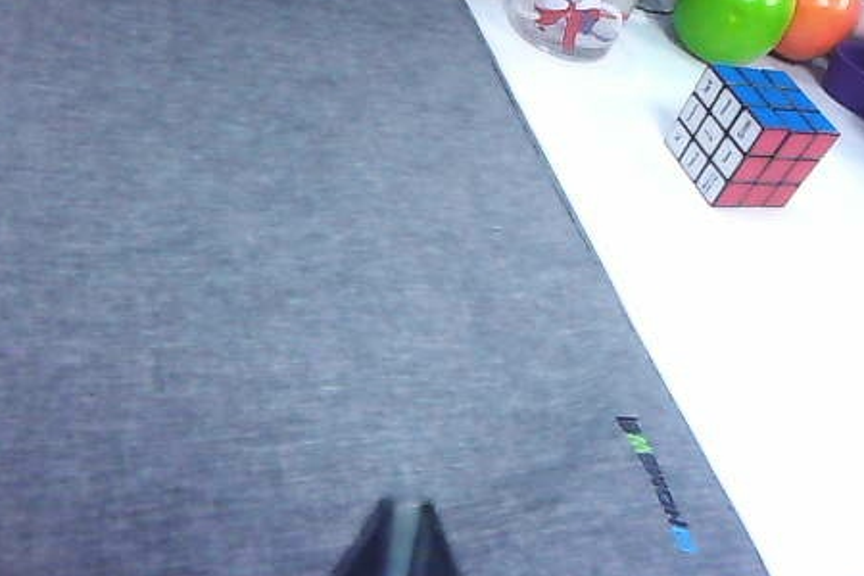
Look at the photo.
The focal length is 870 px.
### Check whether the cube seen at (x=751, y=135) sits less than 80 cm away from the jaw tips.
yes

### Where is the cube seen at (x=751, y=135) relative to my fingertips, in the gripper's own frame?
right: 14.2 cm, then down: 12.7 cm, then forward: 34.3 cm

